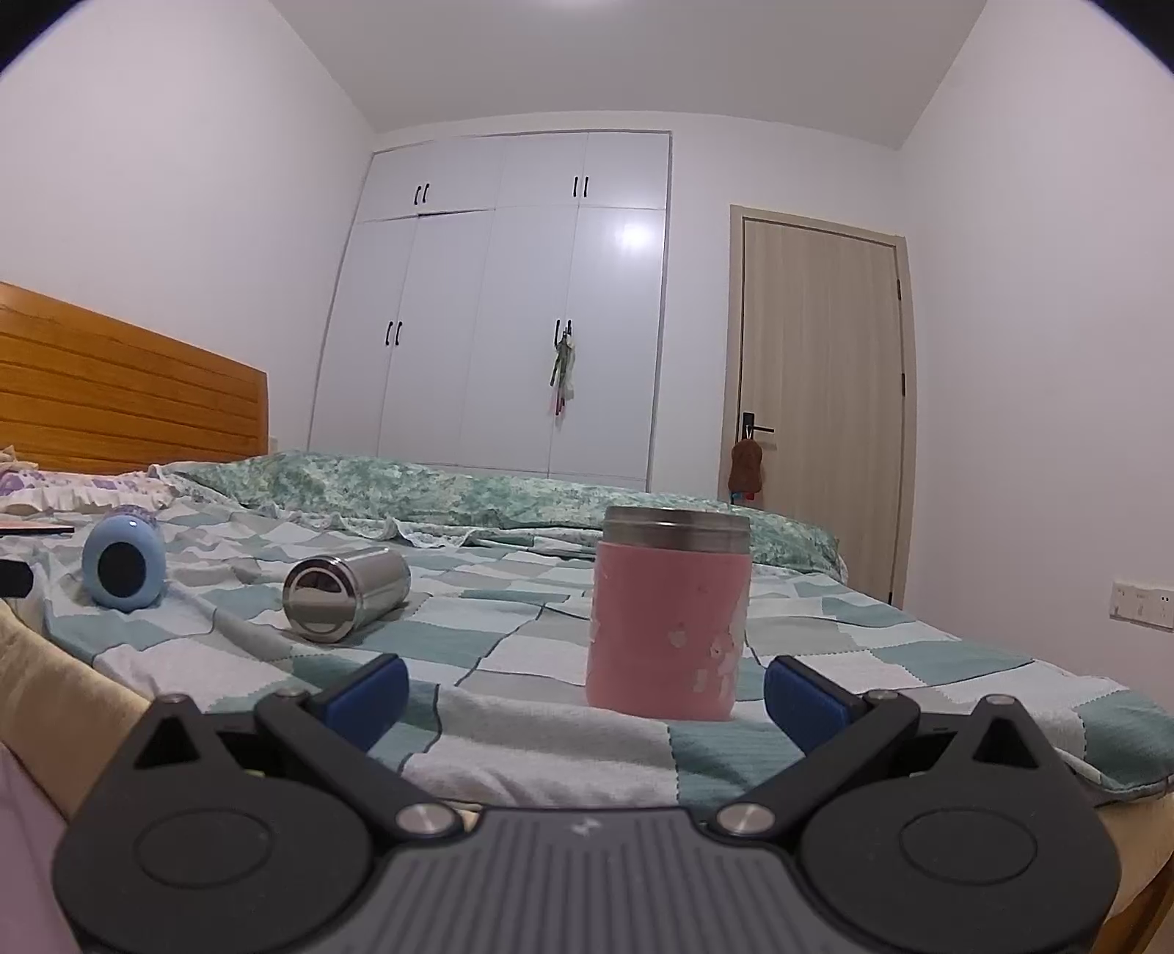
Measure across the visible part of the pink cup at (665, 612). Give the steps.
Real span ≈ 8.0 cm
Edge pixels: (590, 607), (745, 619)
Span in pixels = √((745 − 590)² + (619 − 607)²) = 155 px
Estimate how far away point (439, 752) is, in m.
0.20
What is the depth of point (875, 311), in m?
2.24
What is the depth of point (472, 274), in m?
2.45
